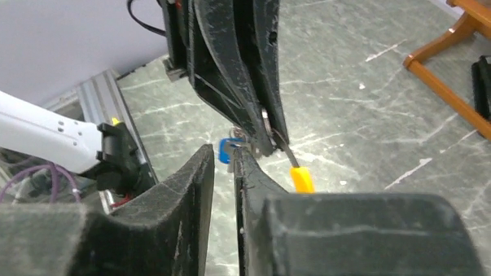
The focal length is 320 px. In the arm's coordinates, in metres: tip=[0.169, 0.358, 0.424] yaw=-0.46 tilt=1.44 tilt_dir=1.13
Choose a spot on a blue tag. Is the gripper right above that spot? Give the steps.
Blue tag: at (224, 156)
Spot straight below the gripper: (282, 263)
Offset right in the image ~ -0.030 m
Offset up in the image ~ 0.054 m
Image right, in the arm's axes = (cos(yaw), sin(yaw)) = (cos(-0.46), sin(-0.46)) = (0.896, -0.444)
Image up, in the arm's axes = (-sin(yaw), cos(yaw)) = (0.444, 0.896)
Move = offset right * image right + offset up * image up = -0.030 * (0.896, -0.444) + 0.054 * (0.444, 0.896) = (-0.003, 0.062) m
Target = tip + move = (0.169, 0.358) + (-0.003, 0.062) = (0.166, 0.420) m
Distance to move = sqrt((-0.003)**2 + 0.062**2) = 0.062 m
Lined up (within 0.02 m)? 0.062 >= 0.02, so no
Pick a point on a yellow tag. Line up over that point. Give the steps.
Yellow tag: at (300, 174)
Spot straight below the gripper: (282, 263)
Offset right in the image ~ 0.034 m
Offset up in the image ~ 0.022 m
Image right, in the arm's axes = (cos(yaw), sin(yaw)) = (cos(-0.46), sin(-0.46)) = (0.896, -0.444)
Image up, in the arm's axes = (-sin(yaw), cos(yaw)) = (0.444, 0.896)
Move = offset right * image right + offset up * image up = 0.034 * (0.896, -0.444) + 0.022 * (0.444, 0.896) = (0.040, 0.005) m
Target = tip + move = (0.169, 0.358) + (0.040, 0.005) = (0.209, 0.363) m
Distance to move = sqrt(0.040**2 + 0.005**2) = 0.040 m
Lined up already (within 0.02 m)? 0.040 >= 0.02, so no
